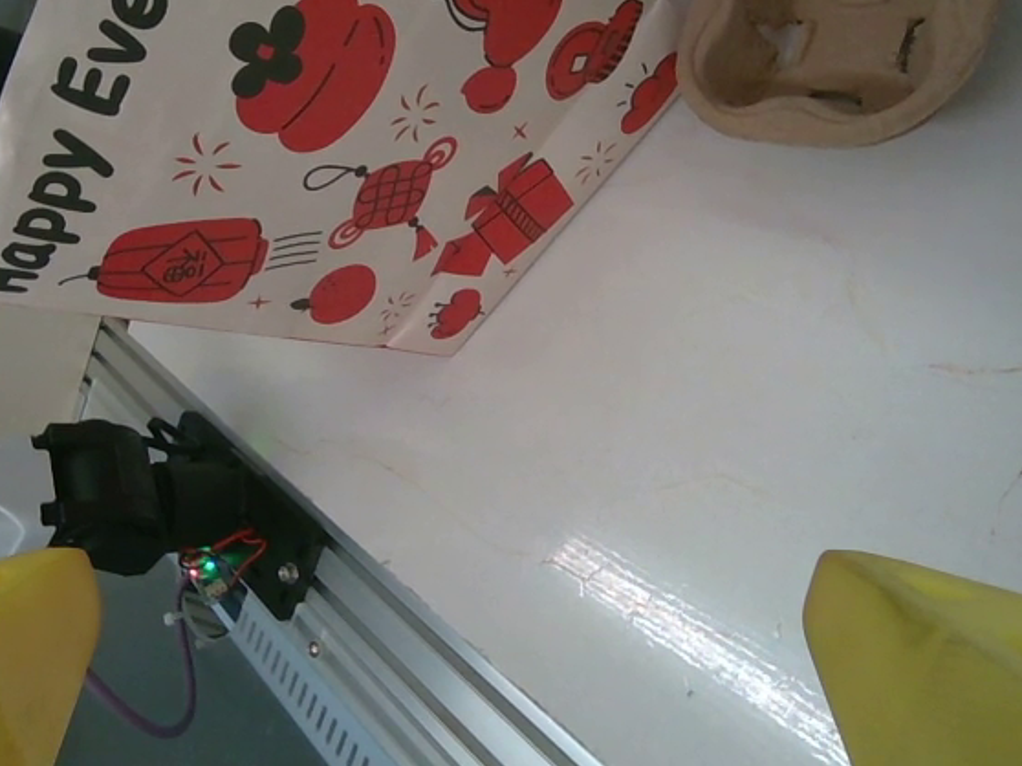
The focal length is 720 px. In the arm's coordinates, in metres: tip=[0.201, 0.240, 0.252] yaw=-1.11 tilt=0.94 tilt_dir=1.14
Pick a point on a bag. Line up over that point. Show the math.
Bag: at (304, 114)
Where the gripper would land: (859, 519)
Error right in the picture ~ -0.117 m
Error up in the picture ~ 0.134 m
Picture right, in the arm's axes = (cos(yaw), sin(yaw)) = (cos(-1.11), sin(-1.11)) = (0.445, -0.896)
Picture up, in the arm's axes = (-sin(yaw), cos(yaw)) = (0.896, 0.445)
Move = error right * picture right + error up * picture up = -0.117 * (0.445, -0.896) + 0.134 * (0.896, 0.445) = (0.068, 0.164) m
Target = tip + move = (0.201, 0.240) + (0.068, 0.164) = (0.269, 0.404) m
Length of the move = sqrt(0.068**2 + 0.164**2) = 0.178 m
Lined up already (within 0.02 m)? 0.178 >= 0.02, so no
